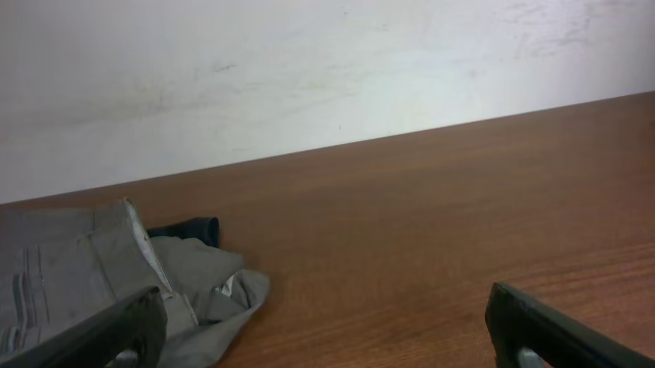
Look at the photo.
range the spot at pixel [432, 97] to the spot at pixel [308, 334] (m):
0.507
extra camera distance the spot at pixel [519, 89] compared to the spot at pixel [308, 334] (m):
0.377
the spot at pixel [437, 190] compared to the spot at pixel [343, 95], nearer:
spot at pixel [437, 190]
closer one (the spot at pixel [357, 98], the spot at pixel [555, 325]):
spot at pixel [555, 325]
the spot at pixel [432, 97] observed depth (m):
0.636
